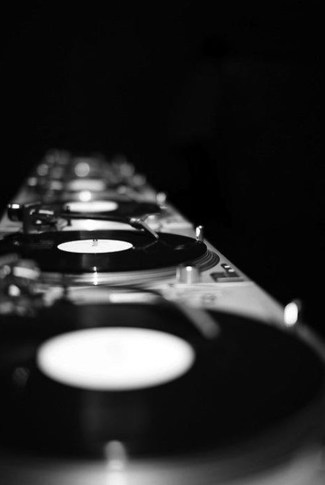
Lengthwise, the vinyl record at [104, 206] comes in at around 0.29 metres.
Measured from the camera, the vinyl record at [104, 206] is 2.55 metres away.
